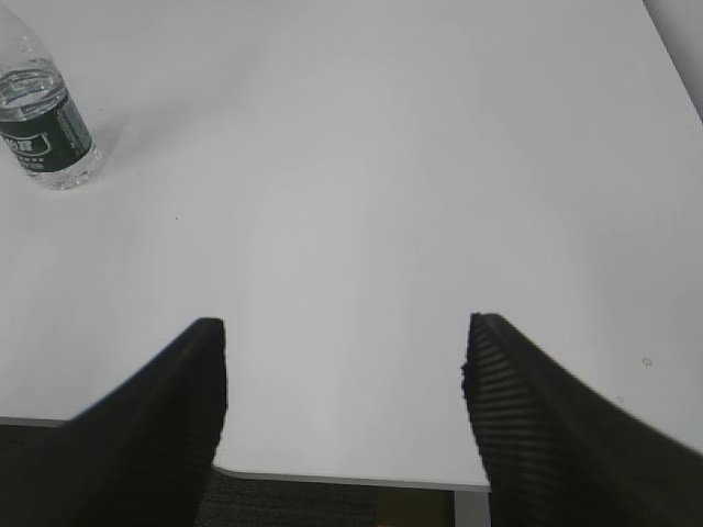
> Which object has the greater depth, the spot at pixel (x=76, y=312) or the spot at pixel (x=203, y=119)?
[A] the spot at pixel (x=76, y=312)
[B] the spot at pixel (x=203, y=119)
B
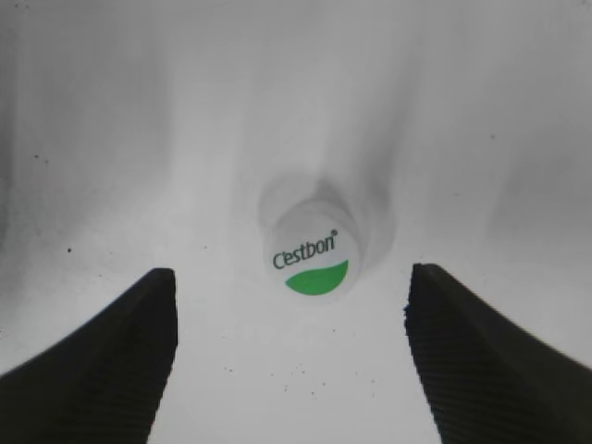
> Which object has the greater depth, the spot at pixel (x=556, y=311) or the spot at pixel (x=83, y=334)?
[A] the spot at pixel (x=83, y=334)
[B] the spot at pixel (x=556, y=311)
B
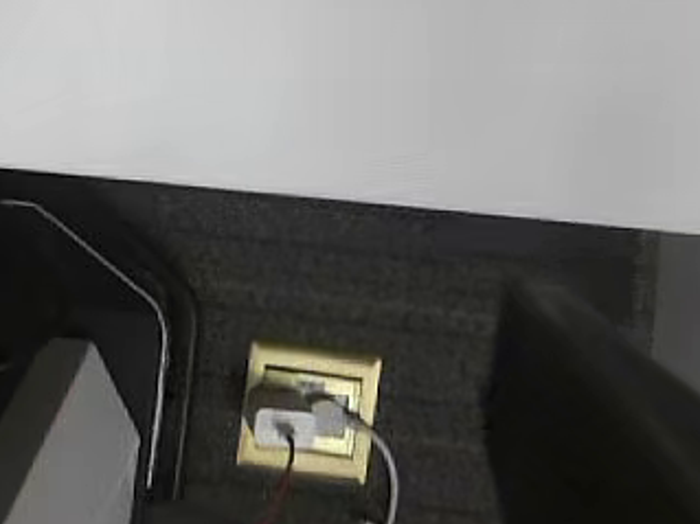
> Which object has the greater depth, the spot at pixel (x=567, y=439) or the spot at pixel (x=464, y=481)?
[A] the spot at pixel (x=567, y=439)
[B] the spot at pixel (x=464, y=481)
B
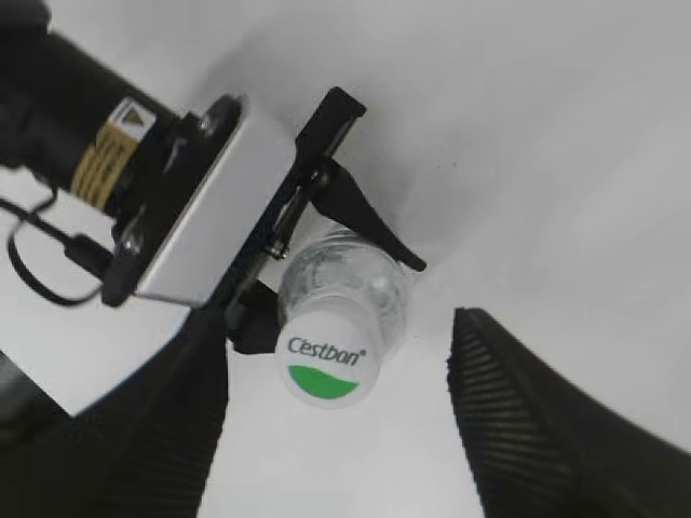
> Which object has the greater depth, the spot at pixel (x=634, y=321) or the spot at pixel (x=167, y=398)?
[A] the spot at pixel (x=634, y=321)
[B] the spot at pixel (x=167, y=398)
A
